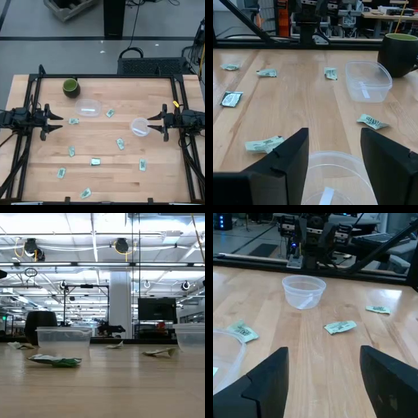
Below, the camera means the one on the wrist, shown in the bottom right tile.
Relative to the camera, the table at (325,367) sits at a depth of 0.34 m.
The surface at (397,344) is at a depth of 0.43 m.
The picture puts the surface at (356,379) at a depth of 0.33 m.
